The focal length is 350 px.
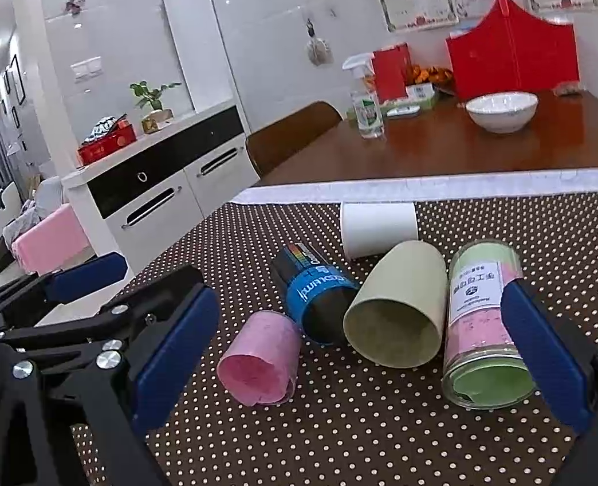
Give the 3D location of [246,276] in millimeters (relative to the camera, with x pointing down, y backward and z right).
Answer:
(48, -497, -75)

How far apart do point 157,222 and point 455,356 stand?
1339mm

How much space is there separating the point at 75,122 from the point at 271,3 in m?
1.010

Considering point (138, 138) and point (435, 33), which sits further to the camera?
point (138, 138)

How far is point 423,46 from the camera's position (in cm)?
107.6

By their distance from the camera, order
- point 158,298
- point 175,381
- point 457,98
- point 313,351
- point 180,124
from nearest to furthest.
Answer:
point 175,381 < point 158,298 < point 313,351 < point 457,98 < point 180,124

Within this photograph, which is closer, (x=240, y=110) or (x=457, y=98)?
(x=457, y=98)

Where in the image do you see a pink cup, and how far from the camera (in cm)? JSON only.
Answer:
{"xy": [261, 367], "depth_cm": 28.6}

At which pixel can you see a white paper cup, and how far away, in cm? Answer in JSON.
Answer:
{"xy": [378, 228], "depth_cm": 40.1}

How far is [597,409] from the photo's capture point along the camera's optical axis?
0.048 m

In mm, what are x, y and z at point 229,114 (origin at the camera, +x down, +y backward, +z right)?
(-606, -1623, -353)

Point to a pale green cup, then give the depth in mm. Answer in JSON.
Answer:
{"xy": [398, 313], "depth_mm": 304}

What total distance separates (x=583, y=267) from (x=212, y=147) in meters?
1.535

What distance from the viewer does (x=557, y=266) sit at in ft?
0.970

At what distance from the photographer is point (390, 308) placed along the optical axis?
0.999ft

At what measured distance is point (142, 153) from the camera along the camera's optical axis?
50.35 inches

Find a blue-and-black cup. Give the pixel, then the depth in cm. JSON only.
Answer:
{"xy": [315, 290], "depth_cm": 30.9}

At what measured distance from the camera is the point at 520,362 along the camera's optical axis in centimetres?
18.0

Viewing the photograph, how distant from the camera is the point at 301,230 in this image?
555 millimetres

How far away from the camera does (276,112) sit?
1589 millimetres

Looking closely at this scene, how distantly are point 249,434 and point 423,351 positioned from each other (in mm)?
166
